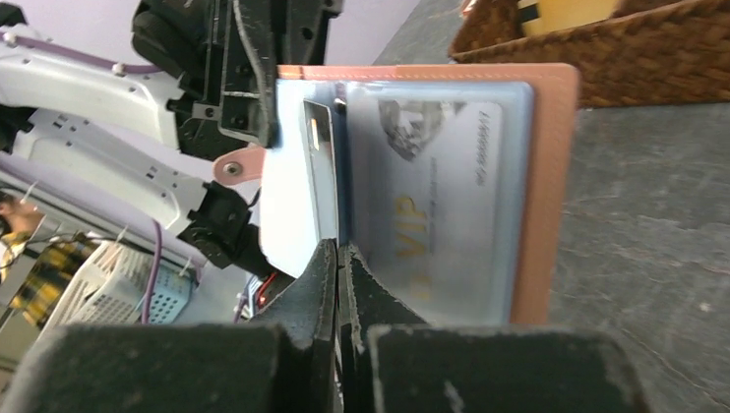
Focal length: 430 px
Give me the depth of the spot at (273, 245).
20.6 centimetres

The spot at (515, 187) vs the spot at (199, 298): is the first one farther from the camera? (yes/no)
No

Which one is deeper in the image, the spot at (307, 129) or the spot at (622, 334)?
The spot at (622, 334)

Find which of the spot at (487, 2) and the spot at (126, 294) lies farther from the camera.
The spot at (126, 294)

